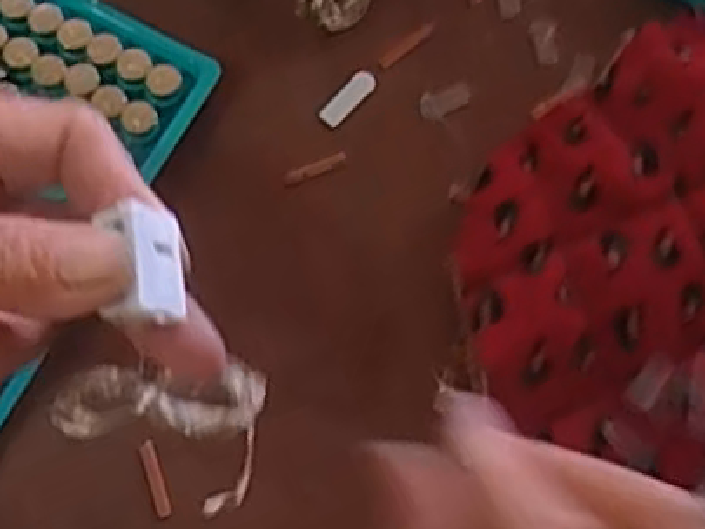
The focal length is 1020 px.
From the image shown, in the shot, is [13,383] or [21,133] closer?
[21,133]

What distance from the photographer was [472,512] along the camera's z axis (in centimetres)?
22.2

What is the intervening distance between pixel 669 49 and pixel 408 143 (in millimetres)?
95

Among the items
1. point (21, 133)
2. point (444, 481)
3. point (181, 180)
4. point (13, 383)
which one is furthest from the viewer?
point (181, 180)

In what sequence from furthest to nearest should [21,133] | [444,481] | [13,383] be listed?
[13,383] > [21,133] > [444,481]

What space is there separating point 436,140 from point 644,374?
0.104 metres

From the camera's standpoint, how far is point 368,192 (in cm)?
34.6

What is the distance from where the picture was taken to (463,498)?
0.224 metres

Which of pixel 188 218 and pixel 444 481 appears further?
pixel 188 218

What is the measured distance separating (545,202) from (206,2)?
0.449ft

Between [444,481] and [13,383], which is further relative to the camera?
[13,383]

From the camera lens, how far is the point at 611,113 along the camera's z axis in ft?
1.147

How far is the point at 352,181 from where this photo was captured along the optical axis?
0.347 m

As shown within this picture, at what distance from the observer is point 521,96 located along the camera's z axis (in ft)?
1.189

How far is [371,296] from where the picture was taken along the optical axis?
333 millimetres

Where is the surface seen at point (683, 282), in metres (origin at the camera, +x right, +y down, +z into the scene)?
(0.106, 0.006, 0.339)

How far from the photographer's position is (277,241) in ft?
1.102

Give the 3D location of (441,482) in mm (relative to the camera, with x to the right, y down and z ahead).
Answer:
(20, 49, 227)

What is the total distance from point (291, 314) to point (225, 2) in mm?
115

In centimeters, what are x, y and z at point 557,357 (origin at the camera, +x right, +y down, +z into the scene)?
(6.4, 2.9, 32.6)

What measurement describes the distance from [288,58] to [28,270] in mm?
162

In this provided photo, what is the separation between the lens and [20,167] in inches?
9.93

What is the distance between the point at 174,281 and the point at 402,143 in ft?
0.444
